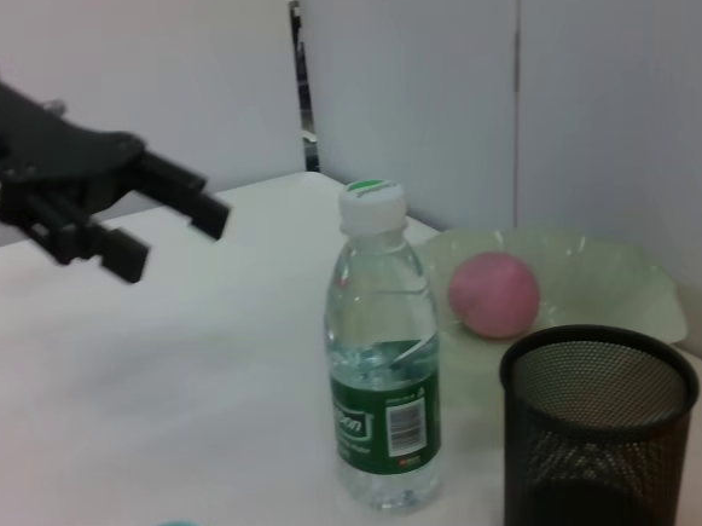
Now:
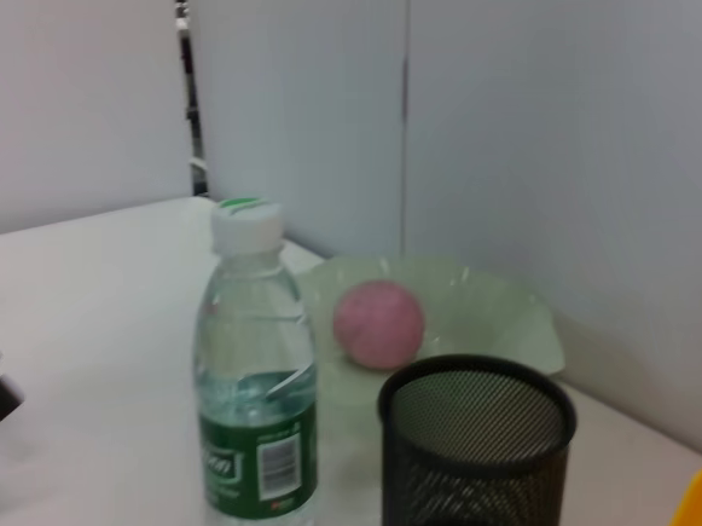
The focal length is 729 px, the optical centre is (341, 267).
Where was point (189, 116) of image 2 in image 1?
[299, 91]
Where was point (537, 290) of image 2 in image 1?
[657, 259]
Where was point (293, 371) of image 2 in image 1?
[417, 341]
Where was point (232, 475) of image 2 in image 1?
[363, 434]
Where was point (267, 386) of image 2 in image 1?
[394, 354]
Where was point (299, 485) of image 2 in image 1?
[424, 445]
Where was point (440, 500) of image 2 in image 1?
[562, 461]
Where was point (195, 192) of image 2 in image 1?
[308, 167]
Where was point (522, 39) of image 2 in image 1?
[641, 5]
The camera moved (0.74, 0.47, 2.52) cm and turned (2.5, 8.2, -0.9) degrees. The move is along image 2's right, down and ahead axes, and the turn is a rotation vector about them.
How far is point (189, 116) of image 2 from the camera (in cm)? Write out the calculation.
In image 1: (299, 91)
Lens distortion: small
Without the rotation = (299, 91) rotated by (-2.5, -8.2, 0.9) degrees = (196, 120)
Disparity in x = 196 - 189 = 7 px, too small to triangulate
Depth by eye: about 92.9 cm
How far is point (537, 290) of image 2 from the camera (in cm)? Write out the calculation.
In image 1: (657, 259)
Lens distortion: small
Without the rotation = (657, 259) rotated by (-2.5, -8.2, 0.9) degrees = (540, 294)
Disparity in y = 294 - 290 = 4 px, too small to triangulate
Depth by eye: about 52.3 cm
